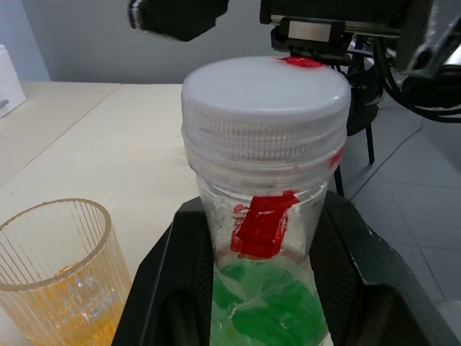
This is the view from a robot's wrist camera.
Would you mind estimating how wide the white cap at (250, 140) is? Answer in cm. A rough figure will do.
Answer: 3 cm
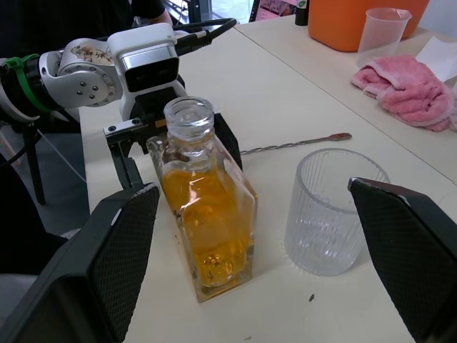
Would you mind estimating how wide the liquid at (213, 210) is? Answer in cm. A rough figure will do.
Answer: 5 cm
